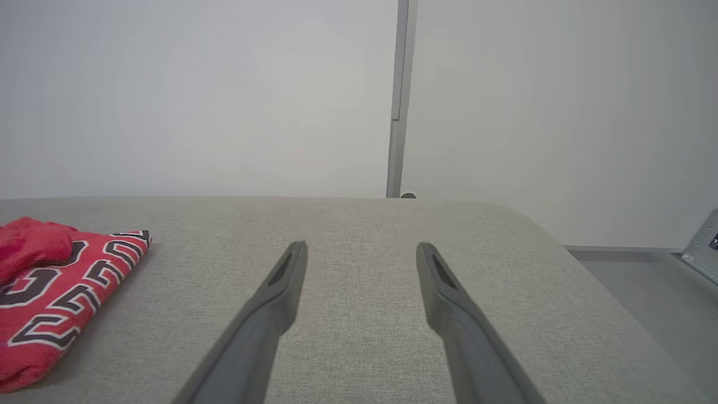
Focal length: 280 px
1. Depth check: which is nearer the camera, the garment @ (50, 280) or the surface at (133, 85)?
The garment @ (50, 280), I think.
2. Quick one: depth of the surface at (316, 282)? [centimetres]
26.5 centimetres.
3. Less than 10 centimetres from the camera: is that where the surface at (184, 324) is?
no
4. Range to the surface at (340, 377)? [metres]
Roughly 0.193 metres from the viewpoint.
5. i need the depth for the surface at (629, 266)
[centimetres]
The surface at (629, 266) sits about 82.5 centimetres away.
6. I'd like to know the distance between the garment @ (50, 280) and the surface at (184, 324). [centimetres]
I'd say 10.9 centimetres.
